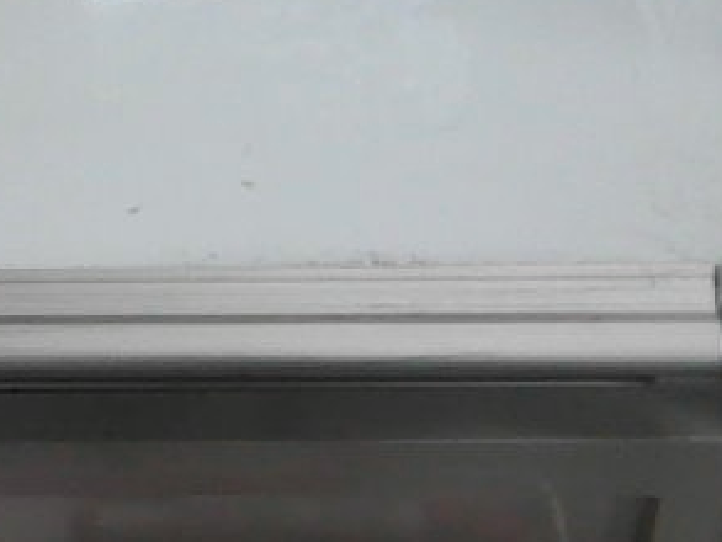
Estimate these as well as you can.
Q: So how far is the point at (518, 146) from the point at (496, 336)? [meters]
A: Around 0.038 meters
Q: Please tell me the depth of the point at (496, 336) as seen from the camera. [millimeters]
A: Around 225 millimeters
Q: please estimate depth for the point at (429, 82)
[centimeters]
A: Around 23.8 centimeters
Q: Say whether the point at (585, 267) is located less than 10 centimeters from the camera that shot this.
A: No
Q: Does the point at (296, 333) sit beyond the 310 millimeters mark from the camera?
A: No
